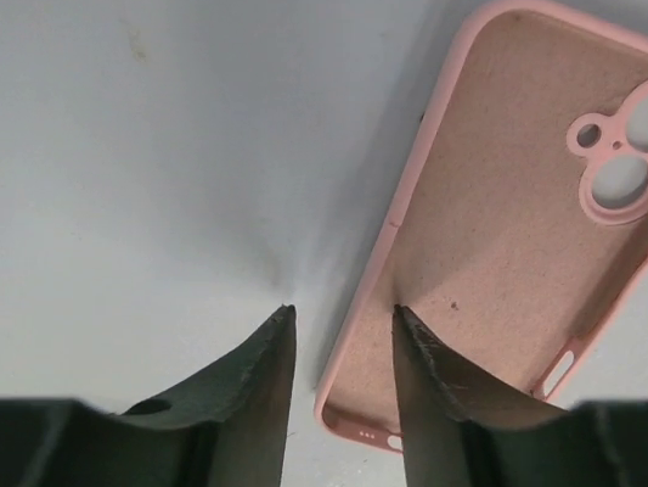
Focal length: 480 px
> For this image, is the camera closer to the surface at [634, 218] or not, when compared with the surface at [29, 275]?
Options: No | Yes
Yes
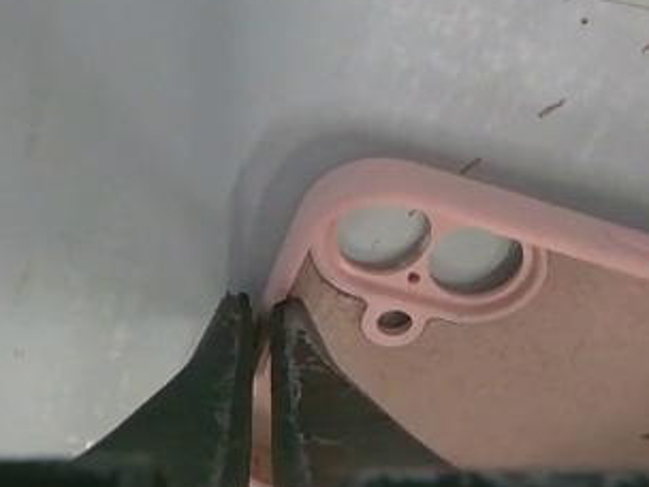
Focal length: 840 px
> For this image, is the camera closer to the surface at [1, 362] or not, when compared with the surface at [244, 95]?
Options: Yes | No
No
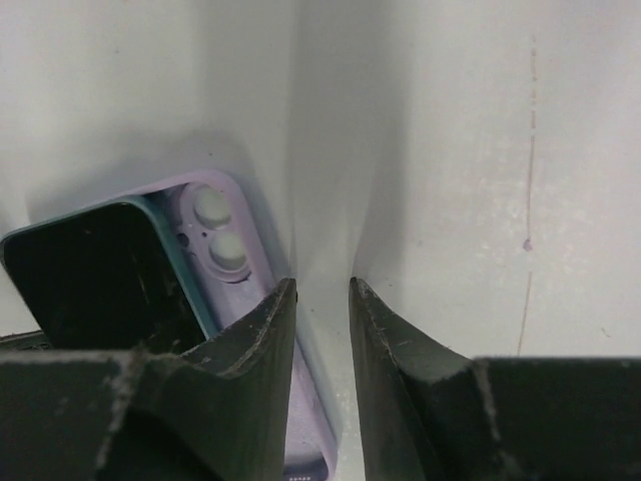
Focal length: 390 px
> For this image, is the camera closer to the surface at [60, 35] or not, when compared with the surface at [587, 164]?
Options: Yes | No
No
